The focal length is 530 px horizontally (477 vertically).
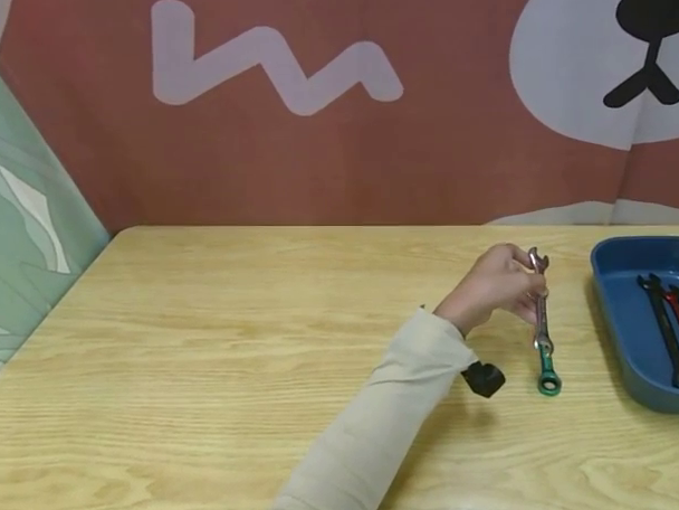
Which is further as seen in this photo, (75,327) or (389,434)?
(75,327)

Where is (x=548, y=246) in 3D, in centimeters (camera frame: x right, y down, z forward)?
(29.1, -1.2, 69.8)

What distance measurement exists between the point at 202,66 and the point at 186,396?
40.7 centimetres

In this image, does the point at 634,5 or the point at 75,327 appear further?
the point at 75,327

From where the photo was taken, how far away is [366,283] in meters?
0.695

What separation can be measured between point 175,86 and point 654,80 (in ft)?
1.873

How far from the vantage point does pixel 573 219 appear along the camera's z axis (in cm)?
72.1

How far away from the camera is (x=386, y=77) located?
602mm

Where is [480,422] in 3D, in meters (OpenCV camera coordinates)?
(0.140, 0.186, 0.520)

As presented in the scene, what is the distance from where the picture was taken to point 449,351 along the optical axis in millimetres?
447

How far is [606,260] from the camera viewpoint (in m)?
0.573

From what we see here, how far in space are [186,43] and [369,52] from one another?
0.676ft

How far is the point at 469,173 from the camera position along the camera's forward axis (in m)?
0.688

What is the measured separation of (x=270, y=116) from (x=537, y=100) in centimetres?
33.0

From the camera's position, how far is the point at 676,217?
0.706 metres

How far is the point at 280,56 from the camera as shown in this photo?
0.616 meters

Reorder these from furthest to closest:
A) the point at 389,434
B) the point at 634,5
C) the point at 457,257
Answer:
the point at 457,257 > the point at 634,5 > the point at 389,434

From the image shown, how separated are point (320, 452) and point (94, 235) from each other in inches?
22.22

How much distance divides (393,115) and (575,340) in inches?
14.56

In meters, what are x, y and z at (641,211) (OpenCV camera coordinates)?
(0.450, -0.070, 0.714)

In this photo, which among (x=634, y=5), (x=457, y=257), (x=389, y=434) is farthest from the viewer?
(x=457, y=257)

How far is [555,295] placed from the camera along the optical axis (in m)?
0.635
